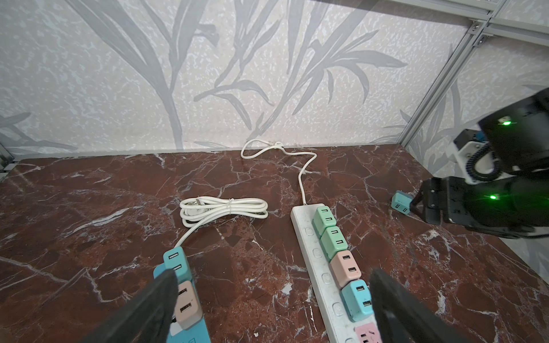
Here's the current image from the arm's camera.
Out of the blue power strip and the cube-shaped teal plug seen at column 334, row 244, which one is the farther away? the cube-shaped teal plug
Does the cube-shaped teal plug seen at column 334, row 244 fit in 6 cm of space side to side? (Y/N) Y
